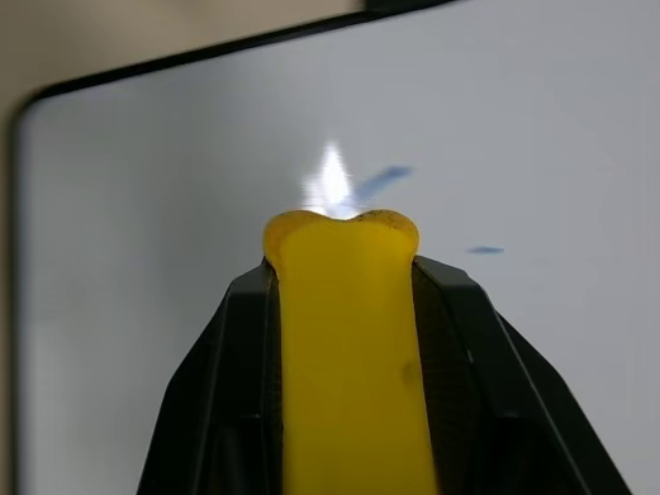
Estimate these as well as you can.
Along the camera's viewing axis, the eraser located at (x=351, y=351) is 83 millimeters out.
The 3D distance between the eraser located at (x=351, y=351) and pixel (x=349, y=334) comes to 3 millimeters.
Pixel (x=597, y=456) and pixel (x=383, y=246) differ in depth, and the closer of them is pixel (x=597, y=456).
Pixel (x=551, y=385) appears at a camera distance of 67 millimeters.
